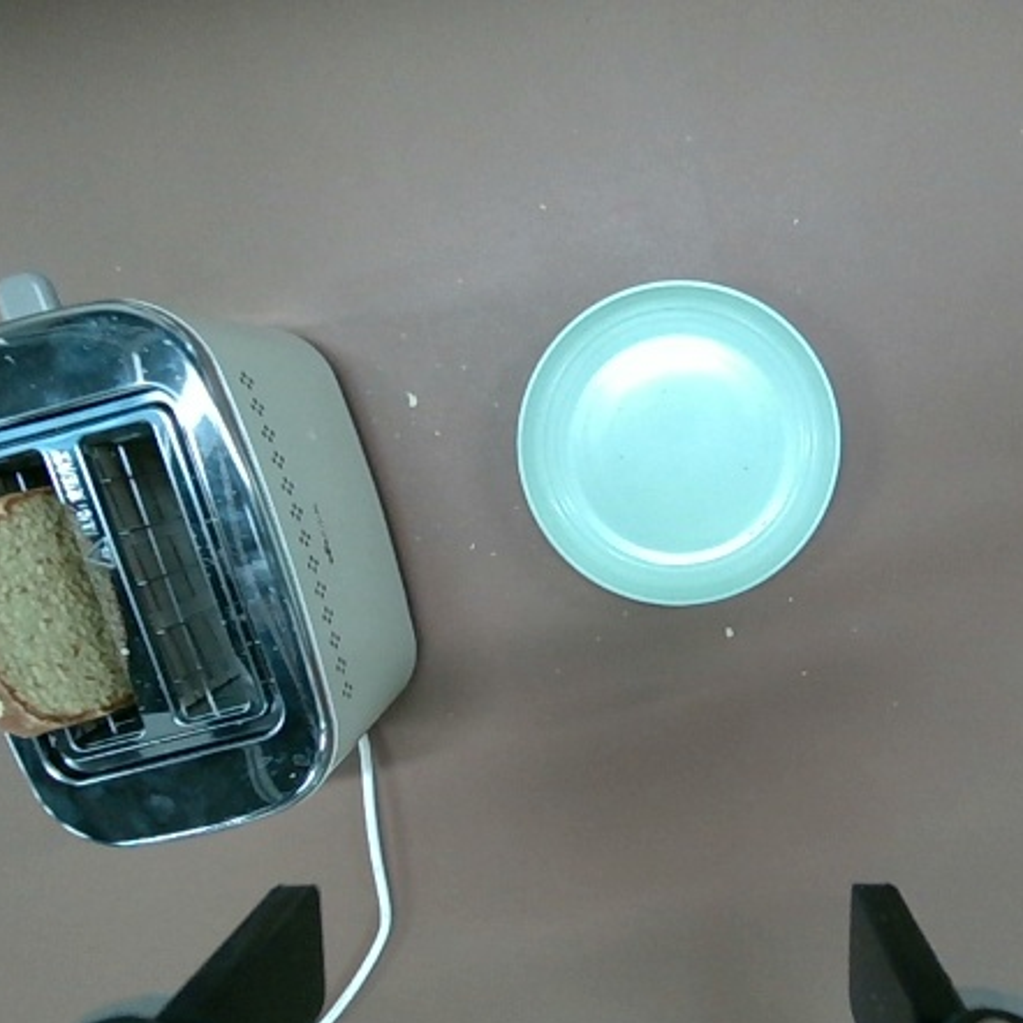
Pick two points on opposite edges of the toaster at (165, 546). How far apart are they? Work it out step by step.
Real span ~ 24.4 cm
Edges: (69, 306), (271, 811)
Span in pixels = sqrt((271 - 69)**2 + (811 - 306)**2) = 544 px
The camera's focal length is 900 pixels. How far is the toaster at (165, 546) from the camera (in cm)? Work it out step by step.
Depth = focal length * real span / span in pixels = 900 * 24.4 / 544 = 40.4 cm
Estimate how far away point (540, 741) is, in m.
0.607
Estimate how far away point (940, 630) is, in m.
0.595
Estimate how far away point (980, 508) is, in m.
0.581
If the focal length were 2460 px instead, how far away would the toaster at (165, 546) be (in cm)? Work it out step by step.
Depth = focal length * real span / span in pixels = 2460 * 24.4 / 544 = 110.3 cm
